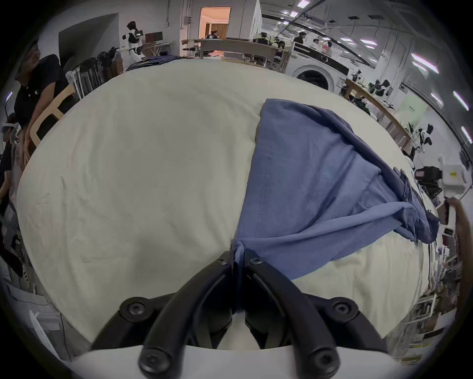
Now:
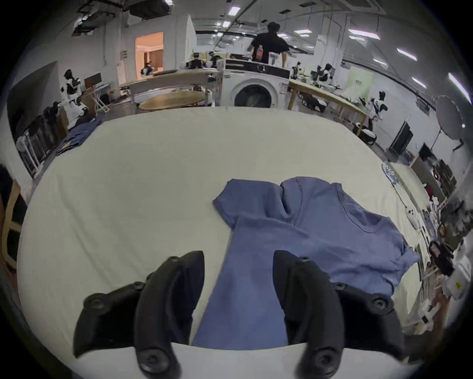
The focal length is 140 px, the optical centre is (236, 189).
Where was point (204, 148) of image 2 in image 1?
[278, 84]
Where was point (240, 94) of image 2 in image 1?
[301, 76]
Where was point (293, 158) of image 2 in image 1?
[341, 114]
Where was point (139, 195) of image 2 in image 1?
[231, 84]
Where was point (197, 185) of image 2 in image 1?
[276, 93]
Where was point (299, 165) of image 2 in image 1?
[345, 118]
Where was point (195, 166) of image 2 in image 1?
[274, 87]
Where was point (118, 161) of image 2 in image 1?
[207, 72]
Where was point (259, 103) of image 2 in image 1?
hidden
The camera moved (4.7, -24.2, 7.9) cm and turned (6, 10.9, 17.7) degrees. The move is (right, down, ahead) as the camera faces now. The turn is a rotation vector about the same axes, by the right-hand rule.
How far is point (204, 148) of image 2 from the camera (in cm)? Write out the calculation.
Match in image 1: (278, 84)
Lens distortion: too large to triangulate
Depth: about 37.8 cm
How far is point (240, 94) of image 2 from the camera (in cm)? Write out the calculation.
Match in image 1: (301, 76)
Lens distortion: too large to triangulate
Depth: about 100.9 cm
